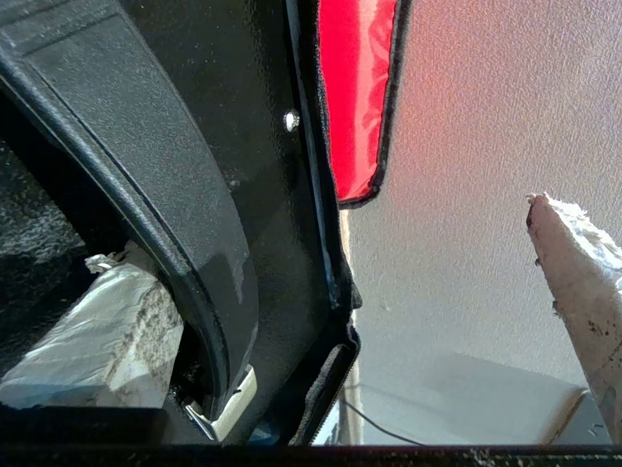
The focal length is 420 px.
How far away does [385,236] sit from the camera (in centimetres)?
45.5

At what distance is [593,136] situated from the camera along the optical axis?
0.27 m

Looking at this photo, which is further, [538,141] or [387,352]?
[387,352]

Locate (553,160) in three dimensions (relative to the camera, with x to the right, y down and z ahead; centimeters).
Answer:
(17.9, -5.4, 29.5)

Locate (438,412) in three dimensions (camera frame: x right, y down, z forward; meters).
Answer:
(0.196, 0.275, 0.624)

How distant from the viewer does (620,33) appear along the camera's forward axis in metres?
0.23

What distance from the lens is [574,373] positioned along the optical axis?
1.311 ft

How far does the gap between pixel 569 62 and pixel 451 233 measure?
180 mm

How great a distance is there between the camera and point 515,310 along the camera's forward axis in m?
0.40

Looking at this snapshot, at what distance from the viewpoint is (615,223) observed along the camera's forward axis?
0.958ft

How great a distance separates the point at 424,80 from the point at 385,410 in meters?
0.61

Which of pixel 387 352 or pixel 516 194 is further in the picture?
pixel 387 352

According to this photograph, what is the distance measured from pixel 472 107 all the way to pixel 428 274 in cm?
19.8

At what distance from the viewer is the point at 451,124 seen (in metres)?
0.33

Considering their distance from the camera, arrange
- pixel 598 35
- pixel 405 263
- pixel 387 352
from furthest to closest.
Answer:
pixel 387 352, pixel 405 263, pixel 598 35

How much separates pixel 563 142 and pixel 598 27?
7.6 cm

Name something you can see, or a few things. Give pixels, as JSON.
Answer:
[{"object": "case", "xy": [179, 161]}, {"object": "red lid", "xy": [354, 98]}]

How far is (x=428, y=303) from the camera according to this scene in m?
0.48
